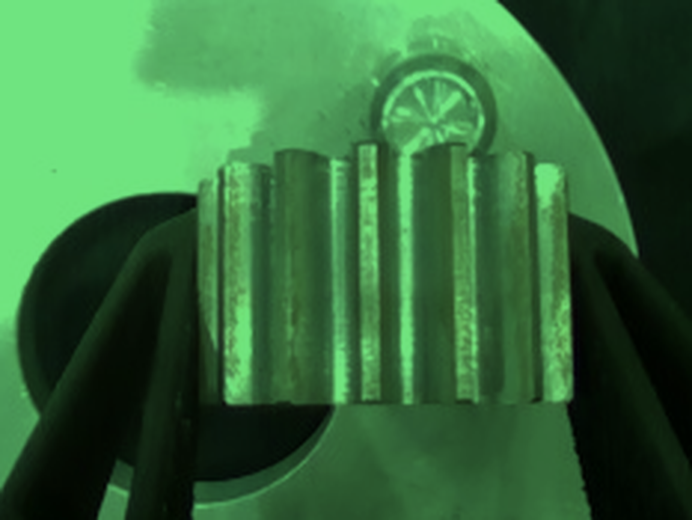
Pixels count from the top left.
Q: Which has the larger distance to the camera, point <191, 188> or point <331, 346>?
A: Point <191, 188>
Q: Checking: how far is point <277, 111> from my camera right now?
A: 13.5 cm
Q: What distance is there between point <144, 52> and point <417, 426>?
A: 6.8 cm
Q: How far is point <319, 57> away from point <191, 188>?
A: 2.6 cm
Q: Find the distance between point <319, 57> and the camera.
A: 13.2 cm
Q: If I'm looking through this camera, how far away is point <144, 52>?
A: 13.5 cm
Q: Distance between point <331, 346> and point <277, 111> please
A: 4.5 cm
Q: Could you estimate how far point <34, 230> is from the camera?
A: 14.3 cm
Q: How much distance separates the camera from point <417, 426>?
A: 14.7 cm
